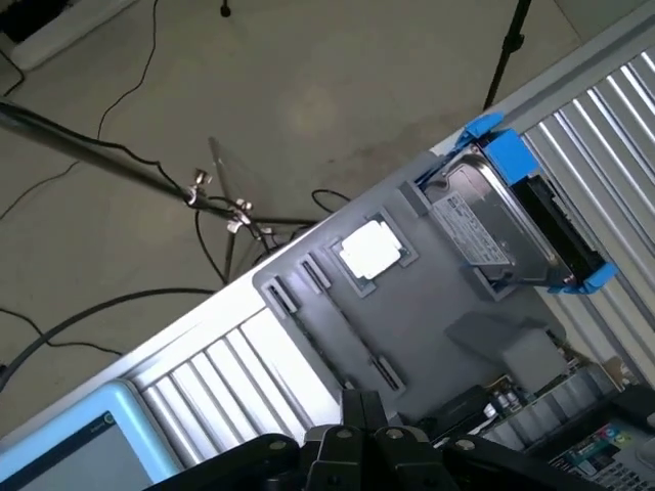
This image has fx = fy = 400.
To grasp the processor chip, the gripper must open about 5.0 centimeters.
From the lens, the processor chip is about 35.6 centimeters away.
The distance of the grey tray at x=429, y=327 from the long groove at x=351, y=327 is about 7.1 centimeters.
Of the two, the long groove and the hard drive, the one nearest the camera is the hard drive.
